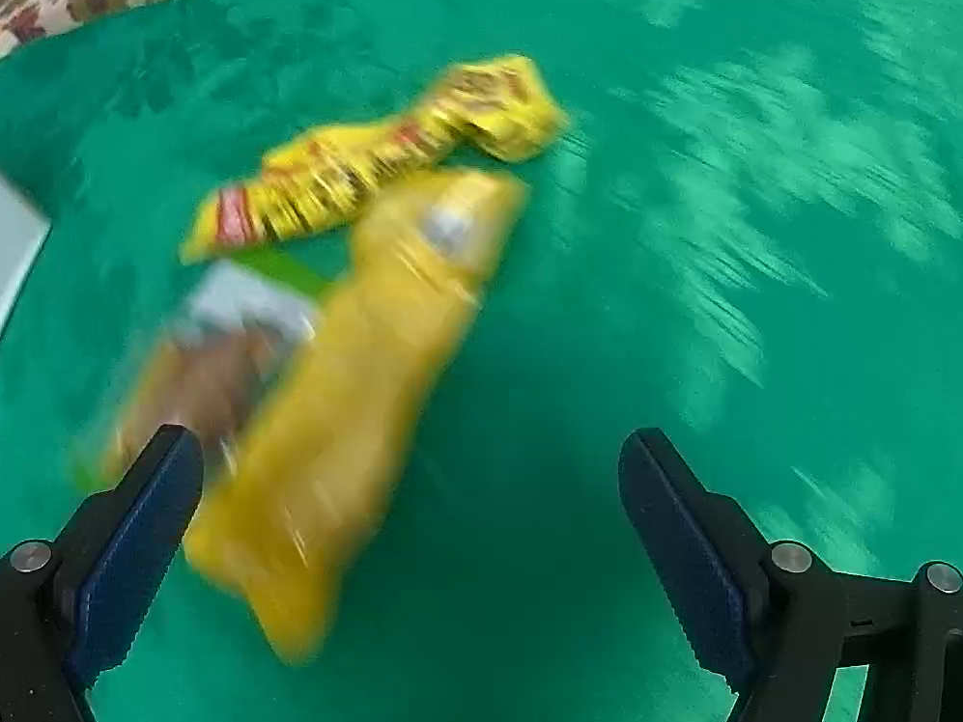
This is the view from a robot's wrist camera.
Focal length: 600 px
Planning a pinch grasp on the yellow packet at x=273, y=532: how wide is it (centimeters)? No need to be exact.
5
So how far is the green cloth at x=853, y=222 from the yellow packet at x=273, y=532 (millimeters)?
223
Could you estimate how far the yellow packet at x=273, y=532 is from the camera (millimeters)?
161
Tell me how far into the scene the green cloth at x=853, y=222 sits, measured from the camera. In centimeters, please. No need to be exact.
17
